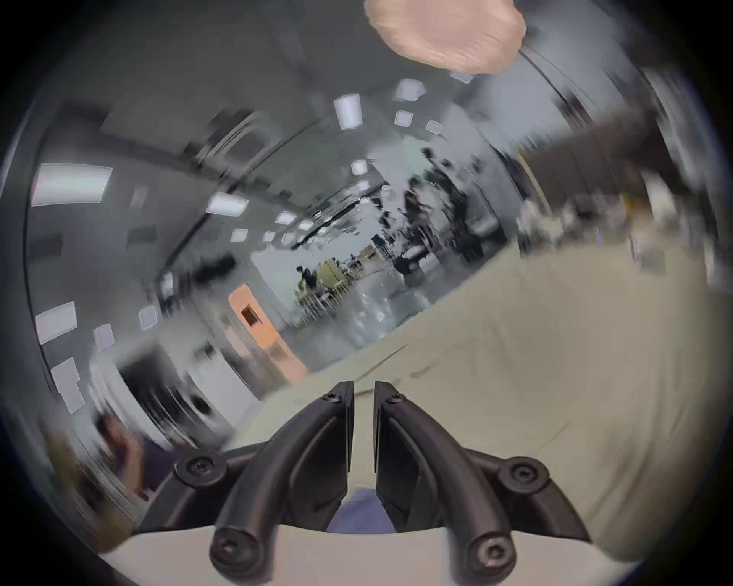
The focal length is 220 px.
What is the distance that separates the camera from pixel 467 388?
41.7cm

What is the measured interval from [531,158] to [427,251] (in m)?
3.04

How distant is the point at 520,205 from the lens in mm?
2234

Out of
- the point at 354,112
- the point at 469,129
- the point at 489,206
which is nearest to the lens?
the point at 469,129

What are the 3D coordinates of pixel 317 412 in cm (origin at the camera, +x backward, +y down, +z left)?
(-7.4, 4.6, 1.9)

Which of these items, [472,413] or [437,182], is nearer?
[472,413]

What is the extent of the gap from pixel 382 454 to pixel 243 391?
2.79 m

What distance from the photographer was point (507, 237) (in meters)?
2.41

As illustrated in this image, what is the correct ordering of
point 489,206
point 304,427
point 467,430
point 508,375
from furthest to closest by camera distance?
1. point 489,206
2. point 508,375
3. point 467,430
4. point 304,427

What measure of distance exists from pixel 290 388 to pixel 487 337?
36.49 inches

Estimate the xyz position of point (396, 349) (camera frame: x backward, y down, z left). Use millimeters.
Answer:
(-782, 207, -109)

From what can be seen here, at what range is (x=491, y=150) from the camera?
2017 millimetres

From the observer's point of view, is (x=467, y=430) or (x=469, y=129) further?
(x=469, y=129)

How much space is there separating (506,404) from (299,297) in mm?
6439

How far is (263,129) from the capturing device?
2.35 m

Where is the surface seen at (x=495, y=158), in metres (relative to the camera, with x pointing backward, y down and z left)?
(-2.060, -1.699, -1.616)

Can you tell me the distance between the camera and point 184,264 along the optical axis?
535.5 cm

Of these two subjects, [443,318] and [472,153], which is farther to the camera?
[472,153]

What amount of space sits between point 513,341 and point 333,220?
644.0 cm

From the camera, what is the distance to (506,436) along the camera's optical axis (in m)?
0.26

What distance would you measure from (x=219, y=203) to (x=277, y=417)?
4503 millimetres

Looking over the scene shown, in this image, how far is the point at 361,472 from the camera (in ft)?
1.13

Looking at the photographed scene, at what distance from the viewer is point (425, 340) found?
716 millimetres
